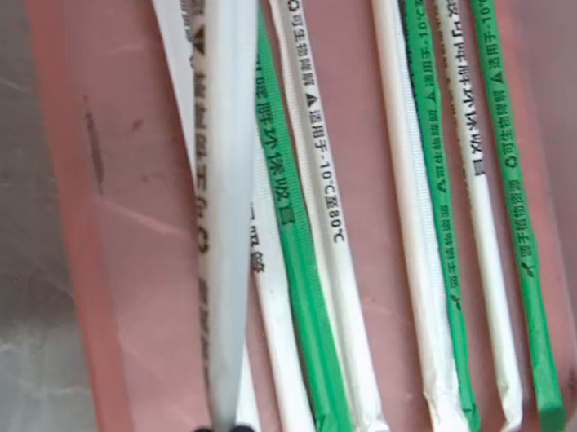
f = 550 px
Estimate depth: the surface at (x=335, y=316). It's about 7.1 inches away.
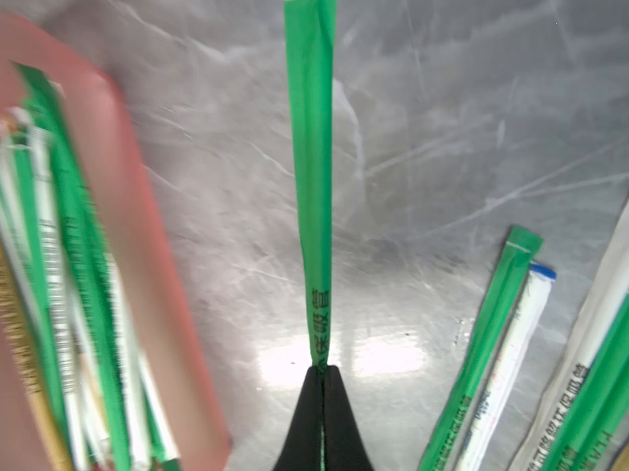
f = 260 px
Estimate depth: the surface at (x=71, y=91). It's about 5.3 inches away.
